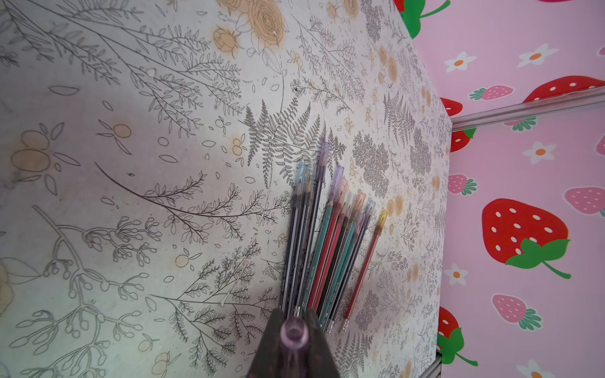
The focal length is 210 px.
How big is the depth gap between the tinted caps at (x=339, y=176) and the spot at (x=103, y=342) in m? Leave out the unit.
0.147
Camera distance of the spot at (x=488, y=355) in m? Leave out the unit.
0.583
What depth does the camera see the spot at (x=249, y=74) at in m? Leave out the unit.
0.191
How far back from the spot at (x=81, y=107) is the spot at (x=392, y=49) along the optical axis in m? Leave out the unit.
0.270
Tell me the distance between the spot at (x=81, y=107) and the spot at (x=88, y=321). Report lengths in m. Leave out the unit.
0.115
